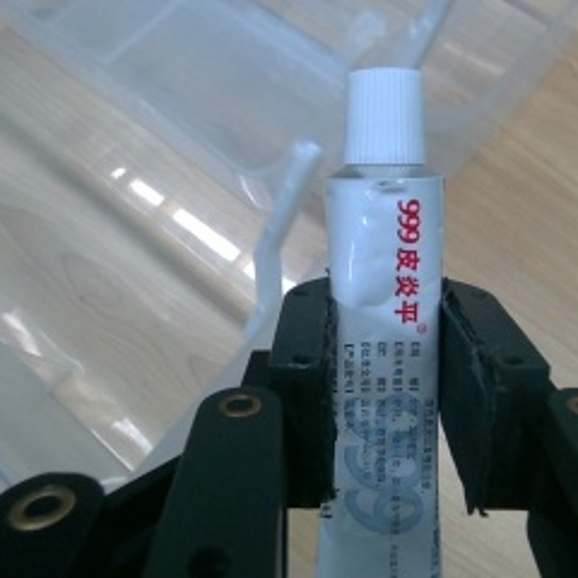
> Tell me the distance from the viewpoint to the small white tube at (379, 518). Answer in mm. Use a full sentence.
Measured from the camera, the small white tube at (379, 518) is 94 millimetres away.
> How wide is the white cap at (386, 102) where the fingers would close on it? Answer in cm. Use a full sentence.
The width across the white cap at (386, 102) works out to 1.4 centimetres.
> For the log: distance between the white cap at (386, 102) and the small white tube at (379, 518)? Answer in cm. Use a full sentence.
The segment joining the white cap at (386, 102) and the small white tube at (379, 518) has a length of 7.4 centimetres.
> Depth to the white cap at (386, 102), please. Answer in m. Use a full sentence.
Relative to the camera, the white cap at (386, 102) sits at a depth of 0.092 metres.
